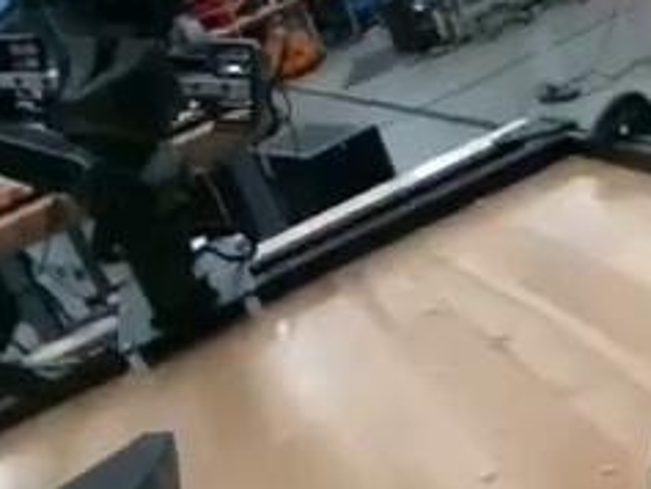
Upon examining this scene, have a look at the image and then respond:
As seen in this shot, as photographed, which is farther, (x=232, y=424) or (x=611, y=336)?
(x=232, y=424)

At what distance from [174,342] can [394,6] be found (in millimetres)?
4081

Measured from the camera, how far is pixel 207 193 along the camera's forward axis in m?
0.760

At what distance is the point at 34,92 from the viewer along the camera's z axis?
0.620 m

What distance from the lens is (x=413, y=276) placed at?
673mm

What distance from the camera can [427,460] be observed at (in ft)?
1.441

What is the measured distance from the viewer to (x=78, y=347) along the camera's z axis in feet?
2.520

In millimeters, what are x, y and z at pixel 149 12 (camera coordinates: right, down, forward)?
(-115, -150, 599)

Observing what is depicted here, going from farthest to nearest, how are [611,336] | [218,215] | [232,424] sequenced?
[218,215] → [232,424] → [611,336]

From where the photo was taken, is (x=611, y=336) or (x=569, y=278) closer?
(x=611, y=336)

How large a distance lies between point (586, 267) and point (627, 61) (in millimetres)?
3430

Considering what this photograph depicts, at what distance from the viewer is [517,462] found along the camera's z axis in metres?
0.408

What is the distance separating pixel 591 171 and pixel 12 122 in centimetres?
47.5

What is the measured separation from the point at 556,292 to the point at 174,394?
281 millimetres

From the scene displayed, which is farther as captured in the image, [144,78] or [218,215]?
[218,215]

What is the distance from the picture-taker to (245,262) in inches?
30.79

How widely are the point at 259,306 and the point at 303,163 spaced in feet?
5.133

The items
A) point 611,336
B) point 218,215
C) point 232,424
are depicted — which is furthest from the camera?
point 218,215

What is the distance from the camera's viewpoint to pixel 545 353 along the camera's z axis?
490 millimetres

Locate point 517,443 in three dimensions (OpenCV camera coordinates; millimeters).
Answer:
(93, 96, 422)

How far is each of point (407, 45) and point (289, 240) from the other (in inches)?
156.14

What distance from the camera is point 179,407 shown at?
619mm

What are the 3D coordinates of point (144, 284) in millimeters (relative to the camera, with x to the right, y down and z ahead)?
(-150, 34, 740)
